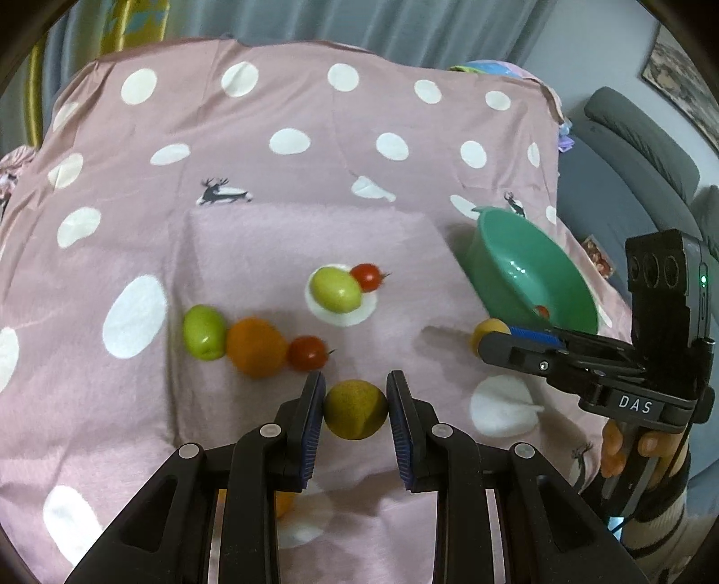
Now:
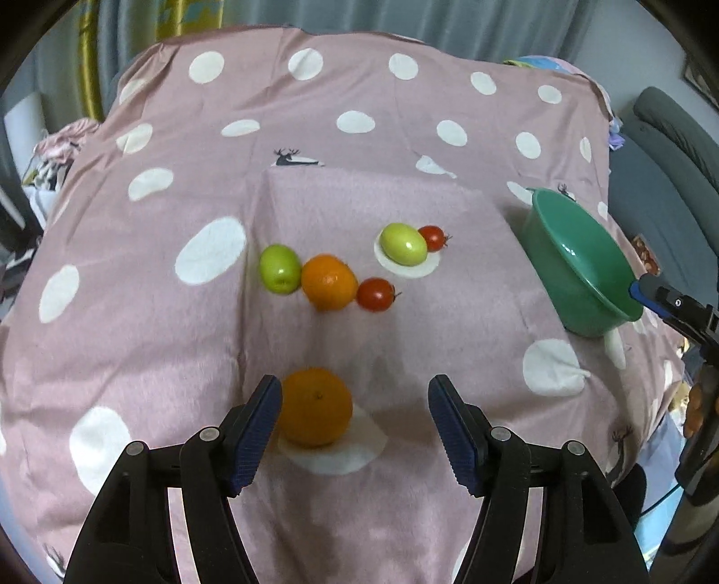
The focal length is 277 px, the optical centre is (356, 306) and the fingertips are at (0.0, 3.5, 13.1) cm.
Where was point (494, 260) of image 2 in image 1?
[436, 295]
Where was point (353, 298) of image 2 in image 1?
[284, 360]
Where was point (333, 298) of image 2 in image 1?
[262, 365]
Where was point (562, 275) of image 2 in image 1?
[508, 302]
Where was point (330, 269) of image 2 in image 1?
[254, 334]
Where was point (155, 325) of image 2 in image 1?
[94, 402]
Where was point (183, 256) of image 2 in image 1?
[109, 322]
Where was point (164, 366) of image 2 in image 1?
[108, 450]
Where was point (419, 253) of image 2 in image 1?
[352, 300]
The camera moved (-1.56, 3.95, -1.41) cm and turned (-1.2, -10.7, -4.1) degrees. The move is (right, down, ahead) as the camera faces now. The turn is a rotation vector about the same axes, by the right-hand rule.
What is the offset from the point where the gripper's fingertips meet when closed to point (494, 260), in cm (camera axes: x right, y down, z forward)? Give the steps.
Same point in image 1: (436, 295)
Lens distortion: too large to triangulate
Depth ≈ 26.2 cm
Right of the camera ≈ 14.6 cm
Down from the camera ≈ -4.9 cm
Offset = (right, down, depth) - fingertips = (14.6, -4.9, 26.2) - (0.0, 3.5, 13.1) = (14.6, -8.4, 13.1) cm
Between the fingers? no
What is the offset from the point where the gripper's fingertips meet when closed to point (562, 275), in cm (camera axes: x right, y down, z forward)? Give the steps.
Same point in image 1: (508, 302)
Lens distortion: too large to triangulate
Depth ≈ 21.3 cm
Right of the camera ≈ 20.0 cm
Down from the camera ≈ -3.1 cm
Offset = (right, down, depth) - fingertips = (20.0, -3.1, 21.3) - (0.0, 3.5, 13.1) = (20.0, -6.6, 8.2) cm
Between the fingers? no
